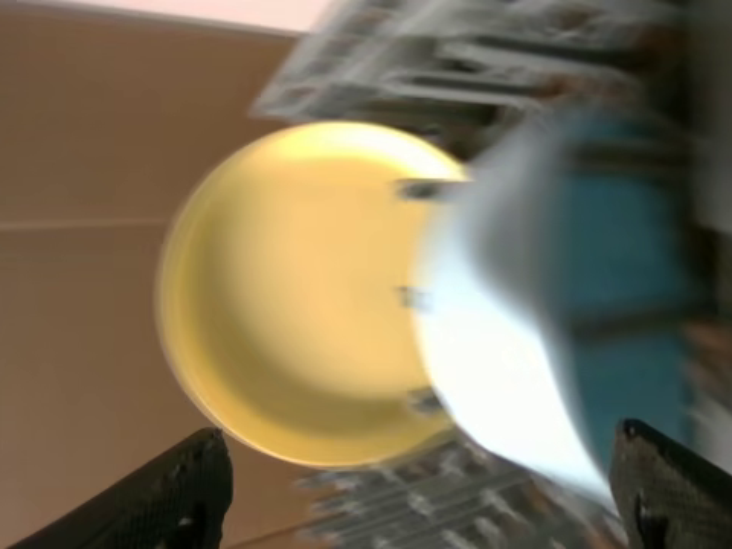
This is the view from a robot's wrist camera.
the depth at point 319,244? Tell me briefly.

The z-distance from the camera to point 319,244 is 0.280m.

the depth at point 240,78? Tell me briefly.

The z-distance from the camera to point 240,78 is 0.588m.

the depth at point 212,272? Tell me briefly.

The z-distance from the camera to point 212,272 is 0.268m.

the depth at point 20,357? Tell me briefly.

The z-distance from the camera to point 20,357 is 0.512m.

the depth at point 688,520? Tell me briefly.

The z-distance from the camera to point 688,520 is 0.065m.

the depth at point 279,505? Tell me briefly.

The z-distance from the camera to point 279,505 is 0.606m.

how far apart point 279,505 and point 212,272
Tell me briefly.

In the real scene, point 279,505 and point 212,272 are separated by 0.439m, point to point.

